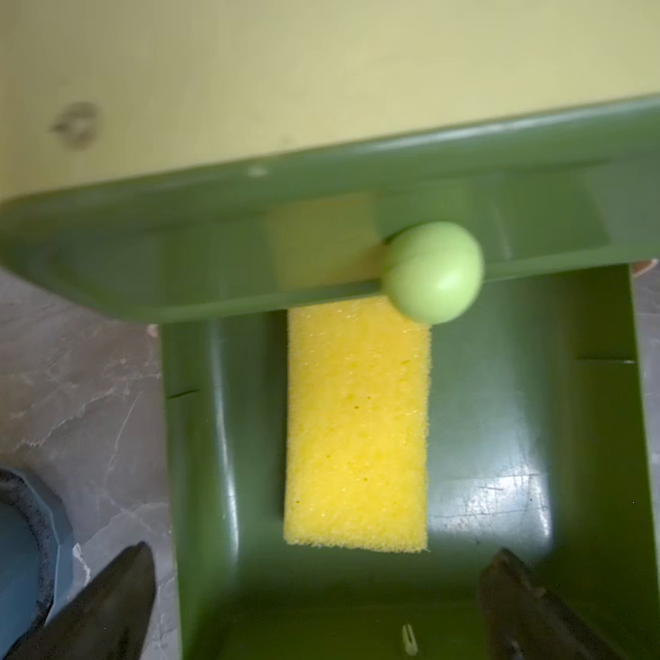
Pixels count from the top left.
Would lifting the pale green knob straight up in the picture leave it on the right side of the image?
yes
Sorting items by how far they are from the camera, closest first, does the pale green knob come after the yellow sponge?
no
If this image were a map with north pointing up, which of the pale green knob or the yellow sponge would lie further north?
the pale green knob
